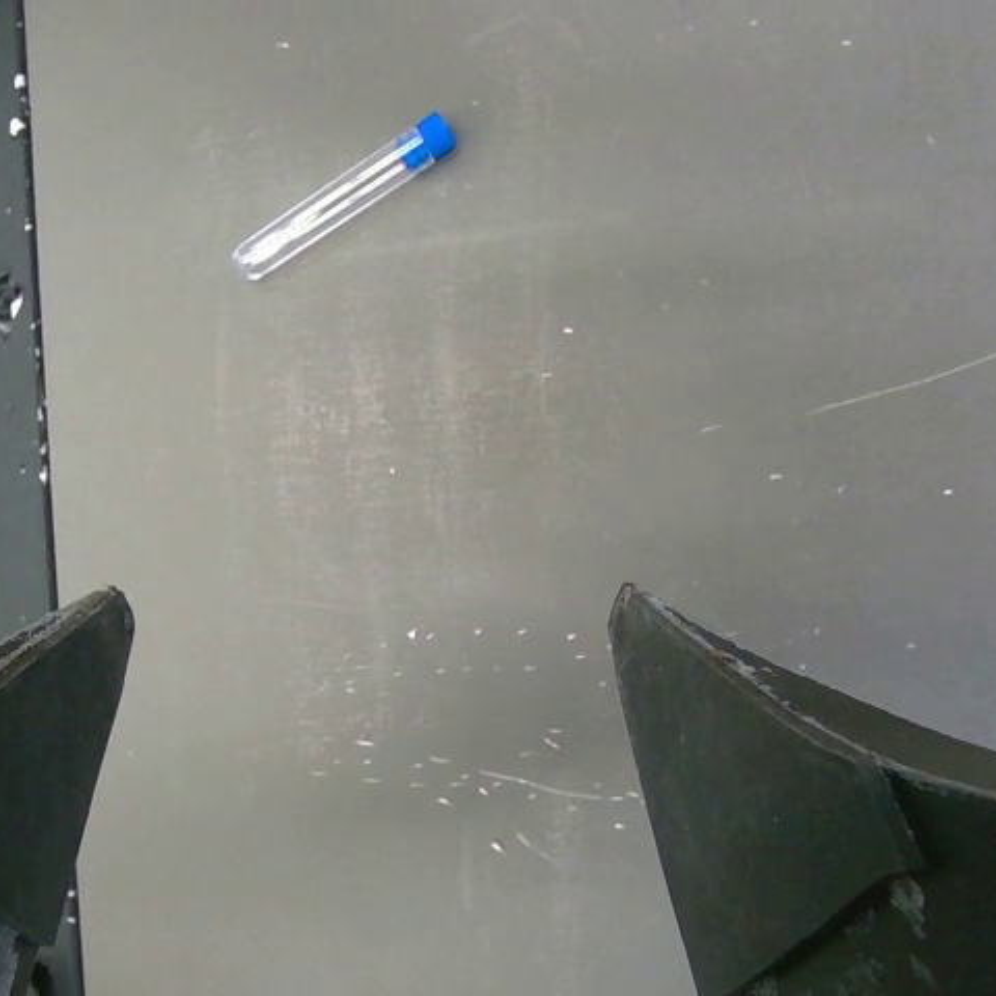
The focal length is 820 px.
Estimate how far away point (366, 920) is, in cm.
27.7
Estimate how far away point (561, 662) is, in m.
0.26
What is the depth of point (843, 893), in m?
0.08
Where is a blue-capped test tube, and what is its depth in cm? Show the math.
Location: (424, 144)
Edges: (241, 268), (449, 127)
Apparent span = √((449 − 241)² + (268 − 127)²) = 251 px
Real span ≈ 8.4 cm
Distance = focal length × real span ÷ apparent span = 820 × 8.4 ÷ 251 = 27.4 cm
